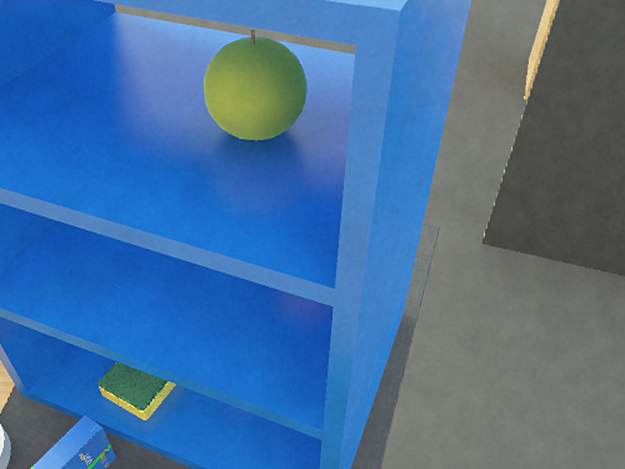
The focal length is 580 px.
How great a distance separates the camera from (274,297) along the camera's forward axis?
1.941 ft

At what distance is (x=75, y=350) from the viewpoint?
2.441ft

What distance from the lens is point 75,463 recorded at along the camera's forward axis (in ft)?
1.943

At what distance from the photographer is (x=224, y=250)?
1.269 feet

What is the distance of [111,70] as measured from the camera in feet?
1.861

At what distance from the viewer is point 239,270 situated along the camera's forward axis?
38.8cm

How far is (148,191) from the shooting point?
0.430 metres

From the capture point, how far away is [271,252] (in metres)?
0.387

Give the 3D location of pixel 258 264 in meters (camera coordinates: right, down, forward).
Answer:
(-0.037, 0.020, 0.379)

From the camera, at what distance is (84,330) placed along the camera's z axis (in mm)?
551
